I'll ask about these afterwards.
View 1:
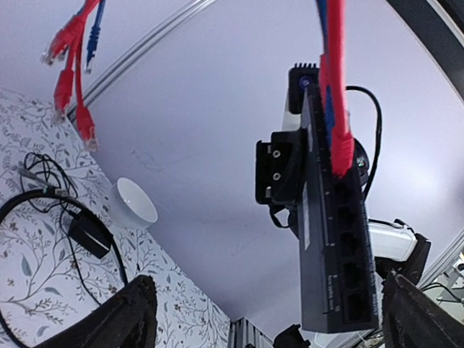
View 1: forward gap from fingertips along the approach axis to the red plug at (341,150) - 6 centimeters.
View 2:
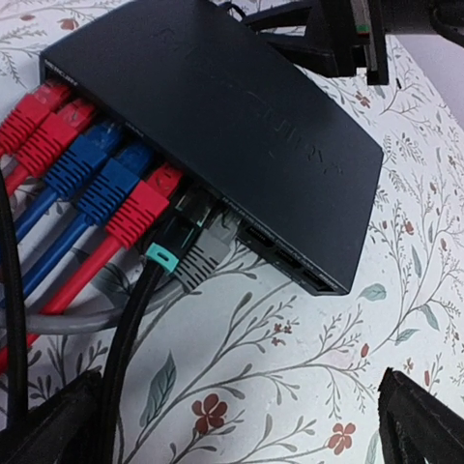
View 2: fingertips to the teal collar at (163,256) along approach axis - 3 centimeters.
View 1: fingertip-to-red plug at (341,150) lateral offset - 3 centimeters right.
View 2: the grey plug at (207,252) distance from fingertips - 5 centimeters.
